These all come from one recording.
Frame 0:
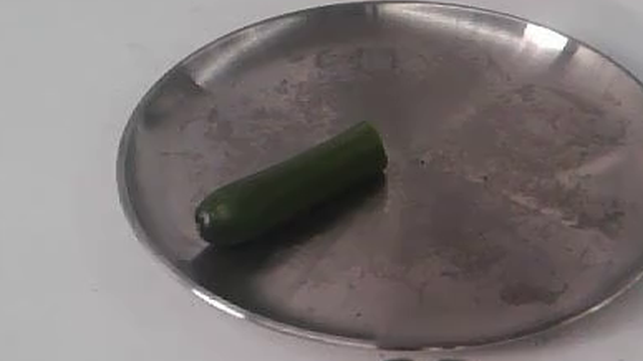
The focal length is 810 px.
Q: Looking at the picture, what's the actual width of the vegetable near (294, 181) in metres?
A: 0.025 m
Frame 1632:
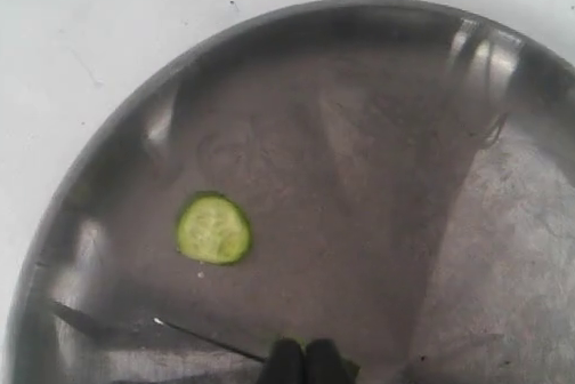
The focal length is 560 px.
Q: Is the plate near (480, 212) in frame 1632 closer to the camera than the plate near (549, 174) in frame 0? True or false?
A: true
